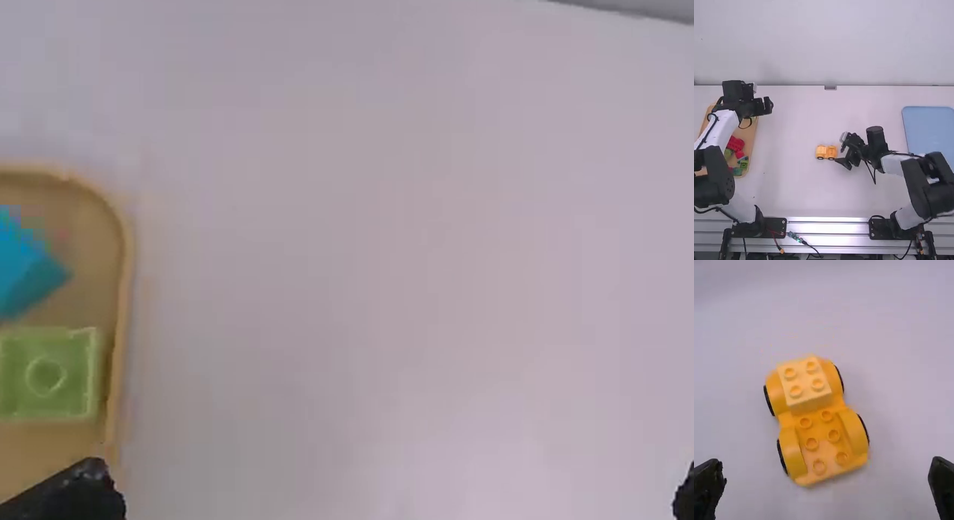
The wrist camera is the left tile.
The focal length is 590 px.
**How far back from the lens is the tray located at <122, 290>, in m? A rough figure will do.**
Estimated at 0.24 meters.

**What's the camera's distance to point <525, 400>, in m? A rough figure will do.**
Point <525, 400> sits about 0.26 meters away.

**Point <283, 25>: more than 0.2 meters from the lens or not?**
Yes

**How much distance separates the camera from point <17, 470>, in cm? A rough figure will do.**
23 centimeters.

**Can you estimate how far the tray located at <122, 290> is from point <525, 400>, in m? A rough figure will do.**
Roughly 0.18 meters in a straight line.

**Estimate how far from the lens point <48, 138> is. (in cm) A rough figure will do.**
26 centimeters or so.

